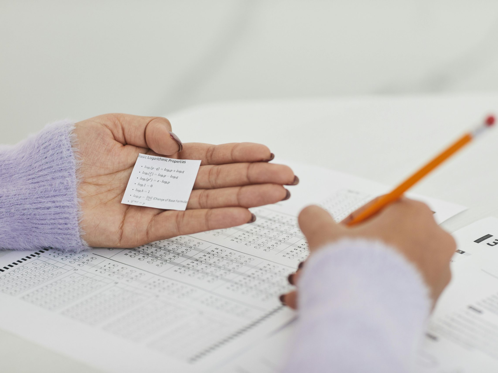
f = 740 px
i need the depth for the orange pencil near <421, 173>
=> 51.2 centimetres
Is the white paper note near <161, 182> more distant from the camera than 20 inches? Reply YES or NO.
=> YES
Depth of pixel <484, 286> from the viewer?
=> 57.4 centimetres
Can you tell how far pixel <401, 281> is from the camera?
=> 49.0 centimetres
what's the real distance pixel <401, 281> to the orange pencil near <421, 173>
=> 7.7 centimetres
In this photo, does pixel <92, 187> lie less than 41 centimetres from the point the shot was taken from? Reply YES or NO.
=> NO
